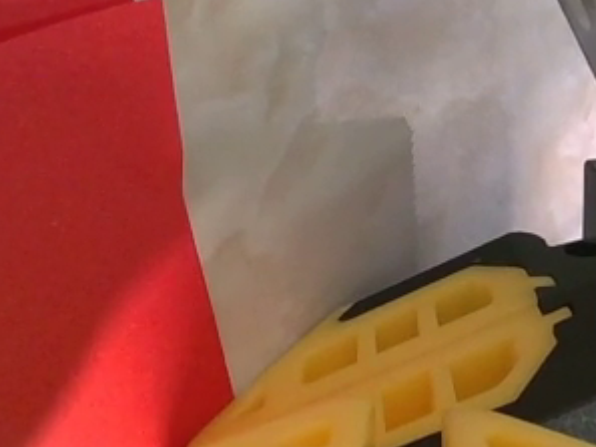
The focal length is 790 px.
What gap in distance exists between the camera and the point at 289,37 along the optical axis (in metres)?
0.125

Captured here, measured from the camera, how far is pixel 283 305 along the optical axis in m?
0.138

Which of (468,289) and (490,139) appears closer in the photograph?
(468,289)

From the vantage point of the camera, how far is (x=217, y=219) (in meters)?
0.124

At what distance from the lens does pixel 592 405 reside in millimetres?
96

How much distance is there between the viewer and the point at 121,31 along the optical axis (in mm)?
105

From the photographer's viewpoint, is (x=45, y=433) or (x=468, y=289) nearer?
(x=45, y=433)

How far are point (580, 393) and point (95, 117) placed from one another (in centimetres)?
7.1

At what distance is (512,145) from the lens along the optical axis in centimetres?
17.9

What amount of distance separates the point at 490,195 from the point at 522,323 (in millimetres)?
65

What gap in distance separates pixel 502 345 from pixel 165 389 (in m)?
0.050

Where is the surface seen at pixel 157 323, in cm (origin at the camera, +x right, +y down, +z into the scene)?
(-2.0, 1.4, 12.0)

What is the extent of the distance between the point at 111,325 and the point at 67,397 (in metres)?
0.011

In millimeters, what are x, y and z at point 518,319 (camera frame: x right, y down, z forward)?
(33, 14, 117)

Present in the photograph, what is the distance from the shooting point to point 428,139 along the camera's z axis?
0.156 metres

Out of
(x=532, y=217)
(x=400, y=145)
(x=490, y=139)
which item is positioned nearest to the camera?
(x=400, y=145)

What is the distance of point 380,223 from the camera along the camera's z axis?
15.1 cm

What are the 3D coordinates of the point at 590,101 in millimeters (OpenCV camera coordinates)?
(78, -32, 201)

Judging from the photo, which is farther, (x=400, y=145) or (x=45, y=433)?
(x=400, y=145)

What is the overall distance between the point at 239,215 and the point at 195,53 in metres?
0.027

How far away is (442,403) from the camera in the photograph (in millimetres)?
110

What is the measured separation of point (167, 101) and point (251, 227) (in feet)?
0.087

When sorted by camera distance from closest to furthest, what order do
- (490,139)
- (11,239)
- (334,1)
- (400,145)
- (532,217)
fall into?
(11,239)
(334,1)
(400,145)
(490,139)
(532,217)
